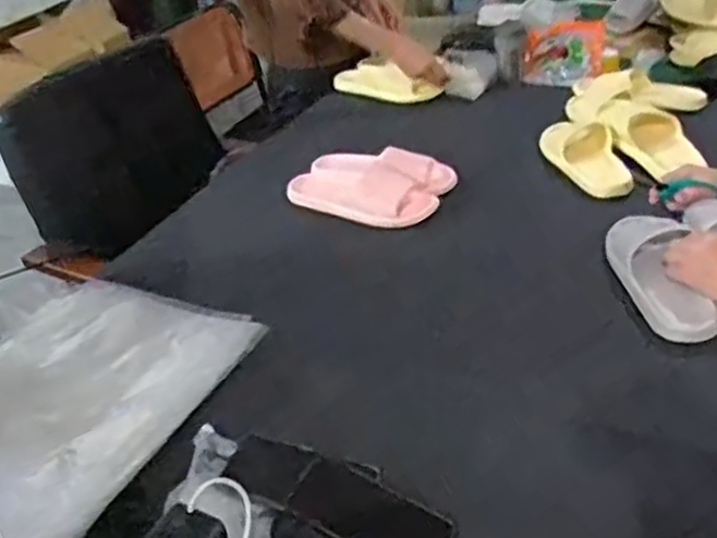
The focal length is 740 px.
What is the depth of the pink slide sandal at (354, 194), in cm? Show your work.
Edge pixels: (296, 176), (431, 215)
Physical size: about 24.2 cm
Size in the image = sqrt((431 - 296)^2 + (215 - 176)^2) = 141 px
Distance = focal length * physical size / size in the image = 740 * 24.2 / 141 = 127.0 cm
